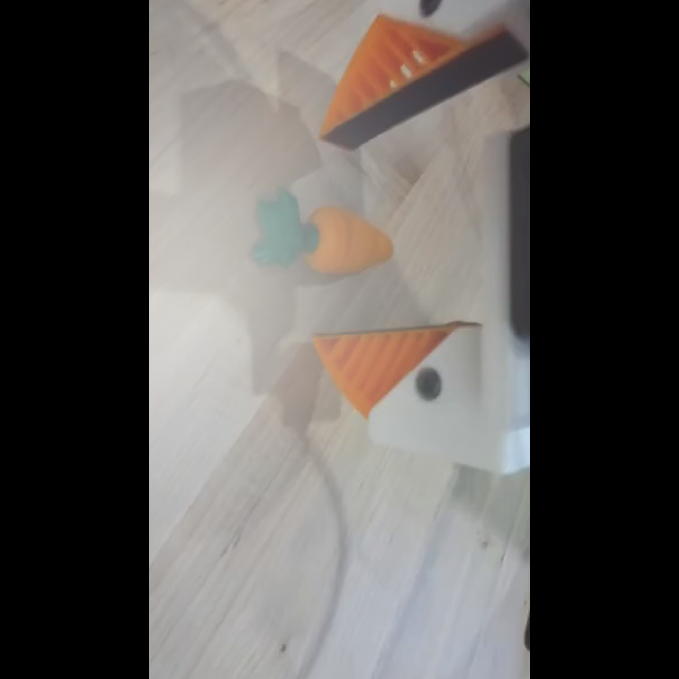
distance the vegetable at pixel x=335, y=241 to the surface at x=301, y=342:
4.8cm
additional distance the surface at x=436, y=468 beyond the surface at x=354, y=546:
3.2cm
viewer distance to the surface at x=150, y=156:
15.9cm
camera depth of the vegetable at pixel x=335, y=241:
17.6cm
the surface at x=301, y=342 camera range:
18.9cm
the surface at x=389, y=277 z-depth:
22.0cm
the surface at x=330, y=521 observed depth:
19.3cm
